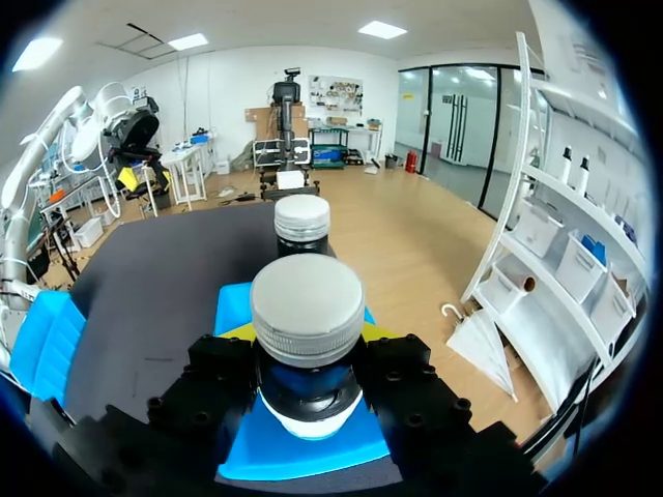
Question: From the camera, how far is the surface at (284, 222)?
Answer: 0.14 metres

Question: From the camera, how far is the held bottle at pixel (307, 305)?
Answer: 0.07 metres

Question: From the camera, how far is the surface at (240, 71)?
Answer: 2.85 metres

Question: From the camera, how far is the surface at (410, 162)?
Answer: 3.80 metres

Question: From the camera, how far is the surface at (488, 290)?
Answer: 1.04 metres

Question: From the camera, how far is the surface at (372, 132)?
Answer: 3.99 metres

